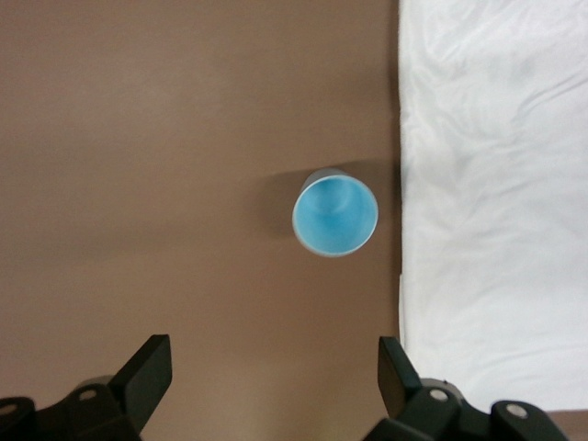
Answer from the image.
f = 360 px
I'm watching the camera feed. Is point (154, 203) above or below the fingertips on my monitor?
above
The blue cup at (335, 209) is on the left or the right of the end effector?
right
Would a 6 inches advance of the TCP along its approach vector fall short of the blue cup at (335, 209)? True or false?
true
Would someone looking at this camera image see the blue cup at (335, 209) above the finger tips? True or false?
true
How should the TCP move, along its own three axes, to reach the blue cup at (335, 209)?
2.1 inches to the right, 2.3 inches up and 9.7 inches forward
